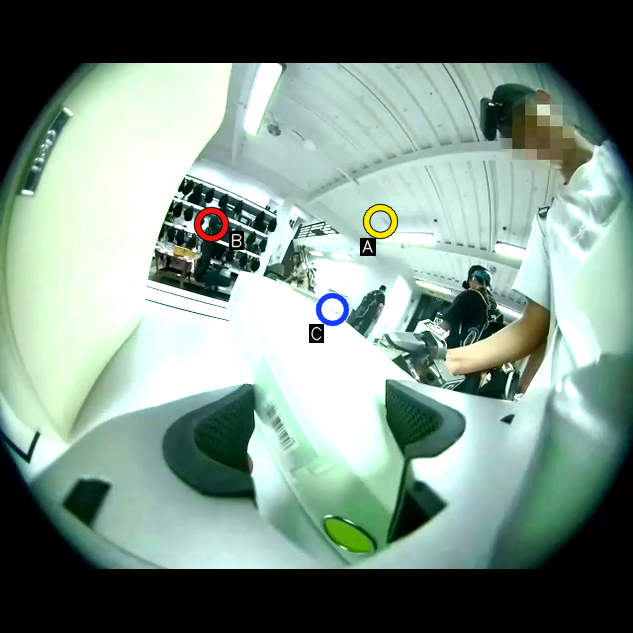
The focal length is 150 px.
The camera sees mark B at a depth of 194 cm.
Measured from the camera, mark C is 49 cm away.
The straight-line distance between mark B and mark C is 273 cm.
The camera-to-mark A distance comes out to 298 cm.
